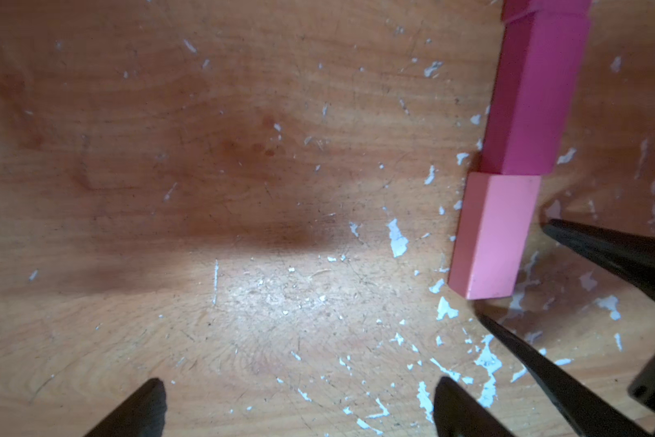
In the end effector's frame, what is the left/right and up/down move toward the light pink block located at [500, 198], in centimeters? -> 9.5 centimetres to the right, 4.5 centimetres up
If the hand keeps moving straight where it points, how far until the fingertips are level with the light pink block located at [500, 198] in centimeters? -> 6.1 centimetres
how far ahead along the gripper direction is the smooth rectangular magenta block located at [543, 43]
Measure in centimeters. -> 7.0 centimetres
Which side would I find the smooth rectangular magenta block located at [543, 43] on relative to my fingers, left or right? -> right
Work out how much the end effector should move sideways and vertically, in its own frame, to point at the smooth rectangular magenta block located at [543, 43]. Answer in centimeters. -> 10.0 centimetres to the right, 10.4 centimetres up
